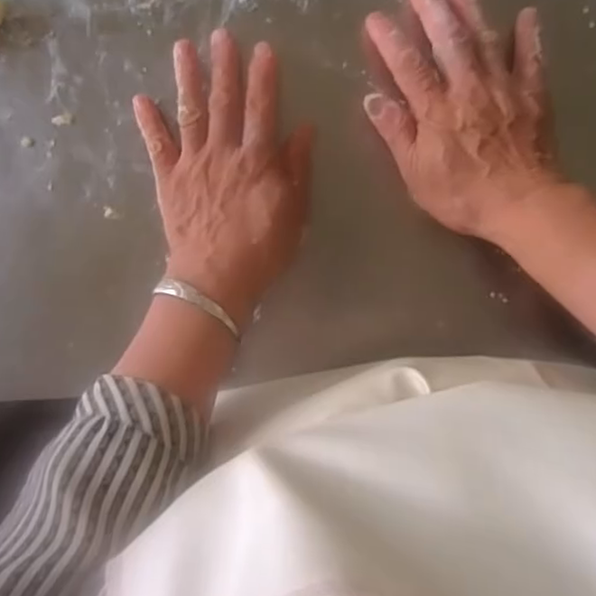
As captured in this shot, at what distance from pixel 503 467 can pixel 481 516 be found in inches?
0.92

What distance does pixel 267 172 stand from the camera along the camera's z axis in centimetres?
39.8

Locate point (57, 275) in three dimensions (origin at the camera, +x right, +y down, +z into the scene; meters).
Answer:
(-0.183, -0.020, 0.450)

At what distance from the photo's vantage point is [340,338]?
50.6 cm

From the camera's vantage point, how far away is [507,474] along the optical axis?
236 millimetres

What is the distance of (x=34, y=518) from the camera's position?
32.2 cm

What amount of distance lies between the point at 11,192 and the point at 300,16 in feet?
0.833

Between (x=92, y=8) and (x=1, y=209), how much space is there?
168 mm

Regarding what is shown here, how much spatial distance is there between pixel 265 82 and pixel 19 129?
0.192 metres

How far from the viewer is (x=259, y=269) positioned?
1.302 ft

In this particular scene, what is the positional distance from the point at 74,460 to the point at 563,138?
376mm

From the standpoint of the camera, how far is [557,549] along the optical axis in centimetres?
20.9

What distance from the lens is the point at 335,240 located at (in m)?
0.493

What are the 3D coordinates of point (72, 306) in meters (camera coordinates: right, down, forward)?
(-0.171, 0.003, 0.452)

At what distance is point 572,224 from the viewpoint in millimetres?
361

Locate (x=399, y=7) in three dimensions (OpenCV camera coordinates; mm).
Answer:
(72, -213, 429)

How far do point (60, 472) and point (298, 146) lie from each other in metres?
0.248

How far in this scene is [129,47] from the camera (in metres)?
0.430
